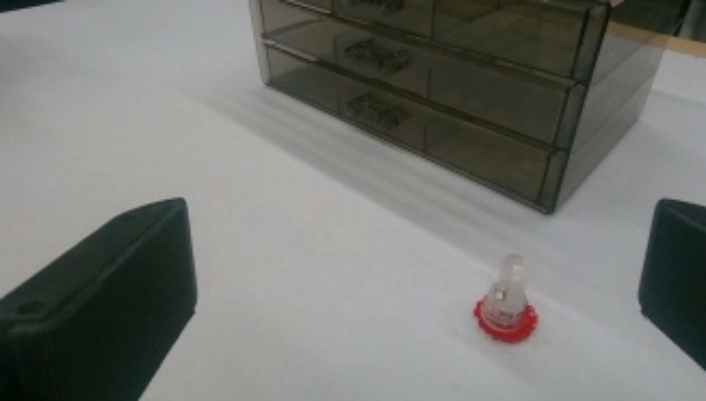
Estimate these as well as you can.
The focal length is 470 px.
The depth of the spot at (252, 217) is 24.0 centimetres.
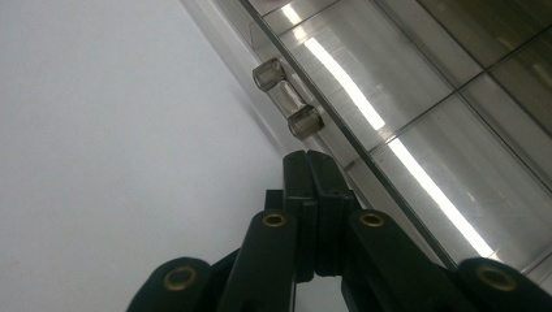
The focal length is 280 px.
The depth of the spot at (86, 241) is 11.1 centimetres.
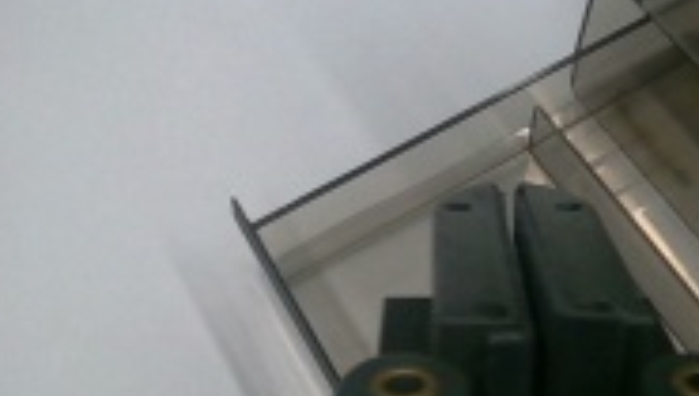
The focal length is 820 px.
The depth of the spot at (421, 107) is 19.8 centimetres.
